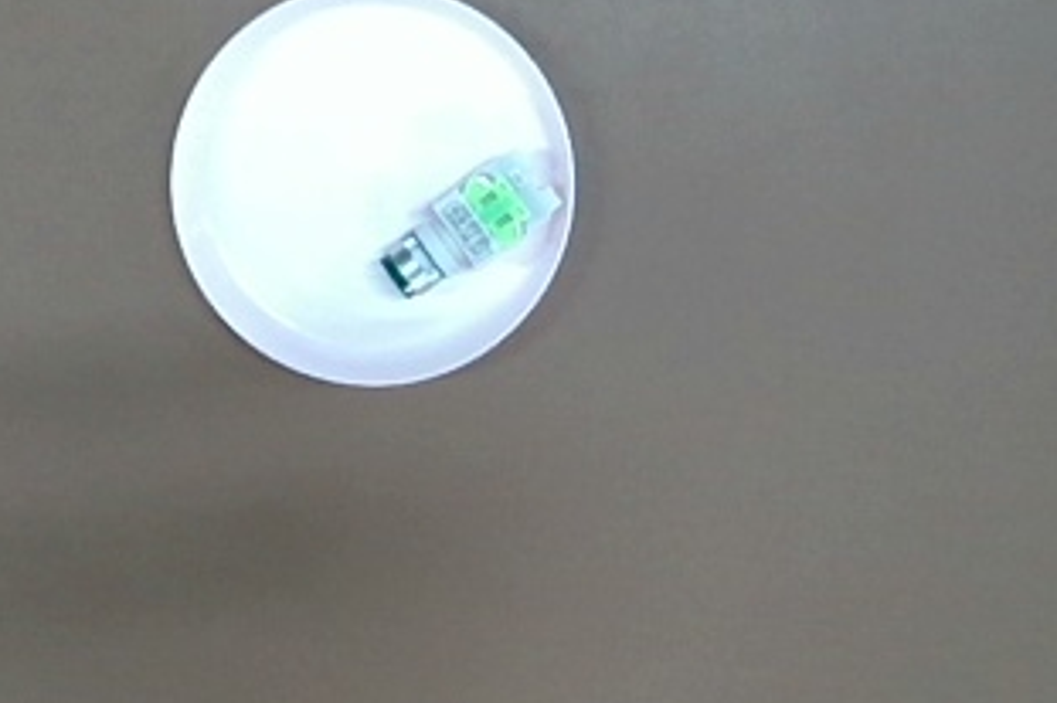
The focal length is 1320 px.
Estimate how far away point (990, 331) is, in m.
0.622
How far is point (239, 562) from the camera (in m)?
0.641
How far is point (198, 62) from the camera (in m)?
0.613
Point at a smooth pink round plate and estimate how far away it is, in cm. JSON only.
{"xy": [368, 181], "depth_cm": 61.1}
